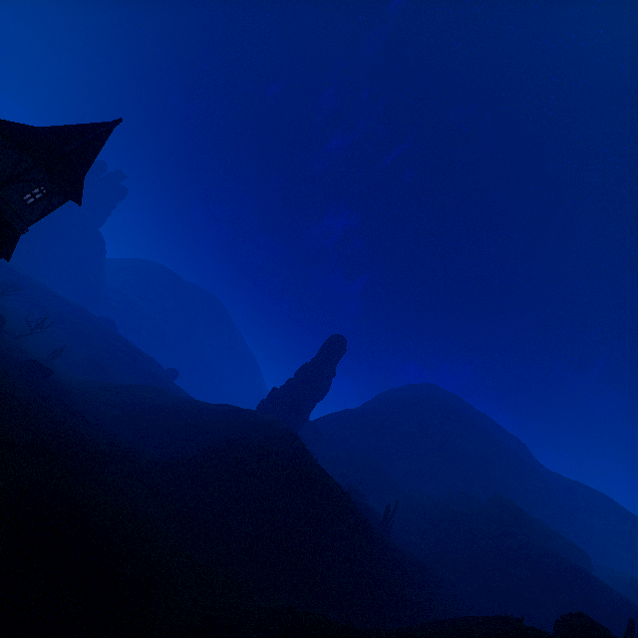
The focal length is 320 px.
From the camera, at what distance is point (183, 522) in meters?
26.2

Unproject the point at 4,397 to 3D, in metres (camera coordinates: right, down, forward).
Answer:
(-25.85, 6.43, 26.22)

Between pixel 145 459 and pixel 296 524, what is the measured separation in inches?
804

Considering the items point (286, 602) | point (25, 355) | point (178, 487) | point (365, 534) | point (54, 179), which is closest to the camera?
point (54, 179)

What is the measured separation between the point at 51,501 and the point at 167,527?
963 cm

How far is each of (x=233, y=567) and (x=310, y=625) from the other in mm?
10289

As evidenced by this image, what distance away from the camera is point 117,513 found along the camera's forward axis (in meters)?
19.5

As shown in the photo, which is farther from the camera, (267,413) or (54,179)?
(267,413)

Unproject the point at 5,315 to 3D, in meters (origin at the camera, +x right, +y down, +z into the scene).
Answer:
(-61.40, -0.68, 62.47)

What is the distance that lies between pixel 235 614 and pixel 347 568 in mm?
15684

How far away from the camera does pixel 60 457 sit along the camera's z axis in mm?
22031

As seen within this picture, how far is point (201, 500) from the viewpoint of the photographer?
102 ft

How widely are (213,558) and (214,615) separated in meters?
7.89

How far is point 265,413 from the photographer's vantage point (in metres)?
62.7

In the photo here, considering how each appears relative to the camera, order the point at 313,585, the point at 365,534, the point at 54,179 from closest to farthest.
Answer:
the point at 54,179
the point at 313,585
the point at 365,534

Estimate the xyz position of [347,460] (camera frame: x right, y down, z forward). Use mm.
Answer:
(6780, 33662, 76125)

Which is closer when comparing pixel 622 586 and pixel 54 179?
pixel 54 179

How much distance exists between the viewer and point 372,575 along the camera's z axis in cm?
3064

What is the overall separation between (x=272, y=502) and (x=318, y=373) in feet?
149

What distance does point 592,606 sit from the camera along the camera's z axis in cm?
3931

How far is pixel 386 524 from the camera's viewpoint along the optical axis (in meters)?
45.0

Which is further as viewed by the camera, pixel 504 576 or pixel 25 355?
pixel 25 355

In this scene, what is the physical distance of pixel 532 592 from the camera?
4100 cm
